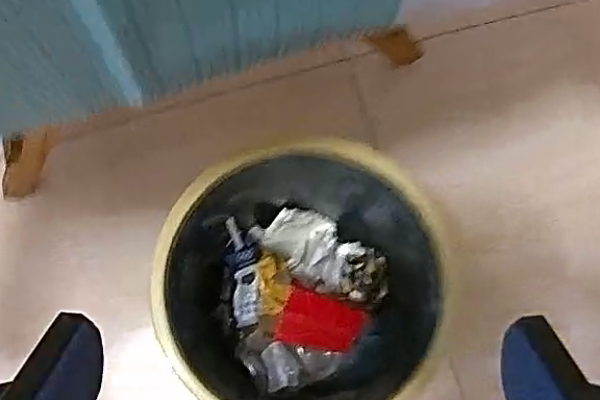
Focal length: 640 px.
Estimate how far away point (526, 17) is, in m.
0.918
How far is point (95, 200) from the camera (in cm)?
81.8
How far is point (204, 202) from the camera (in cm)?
58.4
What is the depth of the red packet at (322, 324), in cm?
67.2
